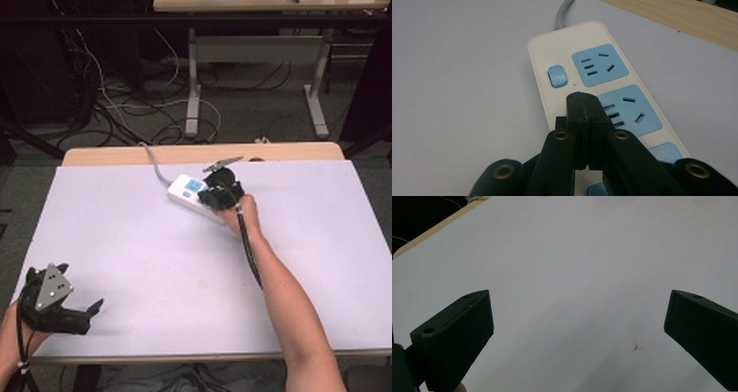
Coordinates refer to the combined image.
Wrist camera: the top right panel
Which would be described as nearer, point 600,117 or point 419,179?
point 600,117

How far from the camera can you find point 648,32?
0.19 m

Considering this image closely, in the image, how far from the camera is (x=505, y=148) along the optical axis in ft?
0.45

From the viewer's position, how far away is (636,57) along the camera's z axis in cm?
17.1

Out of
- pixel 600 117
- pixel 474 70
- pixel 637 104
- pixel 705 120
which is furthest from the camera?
pixel 474 70

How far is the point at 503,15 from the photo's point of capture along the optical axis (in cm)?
22.6

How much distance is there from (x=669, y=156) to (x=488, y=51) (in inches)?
7.52

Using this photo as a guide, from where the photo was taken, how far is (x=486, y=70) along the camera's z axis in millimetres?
180

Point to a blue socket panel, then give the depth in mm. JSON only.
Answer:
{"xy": [600, 64], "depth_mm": 132}

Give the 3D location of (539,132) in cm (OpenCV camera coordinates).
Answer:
(-1.9, 2.8, 14.1)

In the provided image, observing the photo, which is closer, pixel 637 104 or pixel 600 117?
pixel 600 117

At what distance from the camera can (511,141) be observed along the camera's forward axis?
139 mm

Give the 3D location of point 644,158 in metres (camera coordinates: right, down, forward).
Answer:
(0.026, 0.019, 0.057)

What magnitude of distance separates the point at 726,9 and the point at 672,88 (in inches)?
6.50

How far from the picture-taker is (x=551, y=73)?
0.425 feet

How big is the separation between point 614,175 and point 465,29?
0.24 meters

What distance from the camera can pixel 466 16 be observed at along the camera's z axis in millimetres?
234

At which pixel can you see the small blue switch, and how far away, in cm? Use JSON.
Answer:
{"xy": [556, 76], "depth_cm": 12.8}

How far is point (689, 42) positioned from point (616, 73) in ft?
0.35
